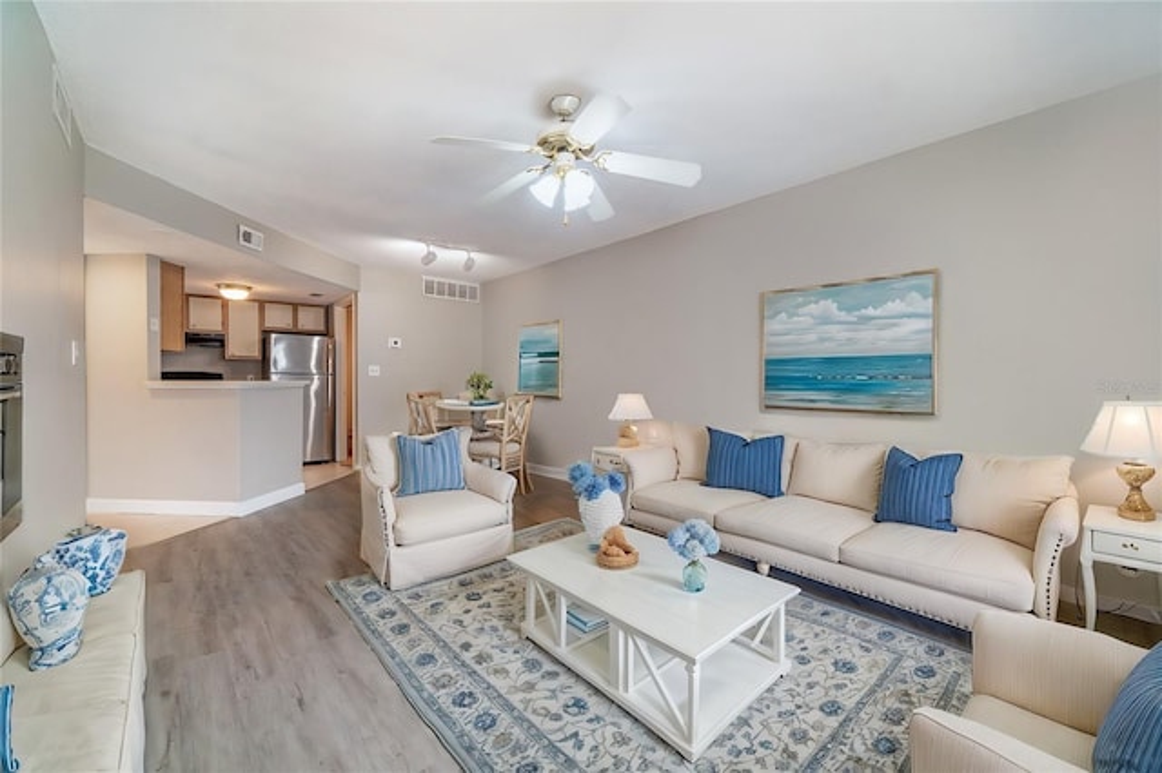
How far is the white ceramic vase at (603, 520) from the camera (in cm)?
234.4
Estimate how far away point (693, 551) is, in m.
1.916
